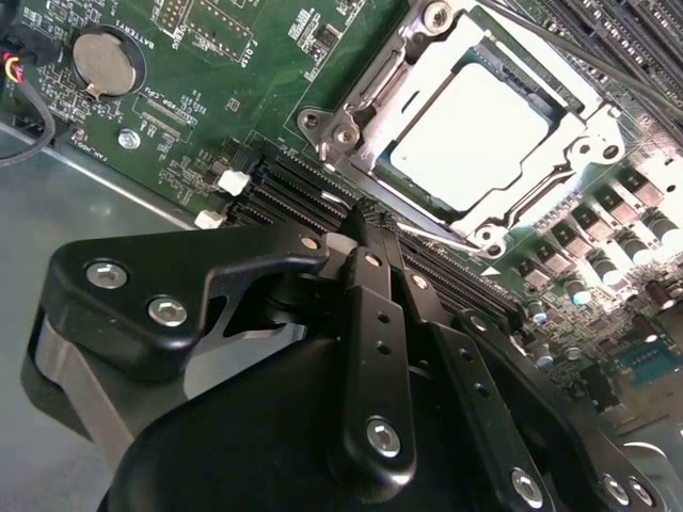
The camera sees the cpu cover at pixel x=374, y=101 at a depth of 14.1 centimetres.
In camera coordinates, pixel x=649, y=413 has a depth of 20.3 centimetres.
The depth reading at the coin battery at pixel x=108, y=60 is 13.7 centimetres.
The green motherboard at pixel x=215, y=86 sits 14.6 centimetres from the camera.
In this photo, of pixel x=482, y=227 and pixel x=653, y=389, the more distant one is pixel x=653, y=389.
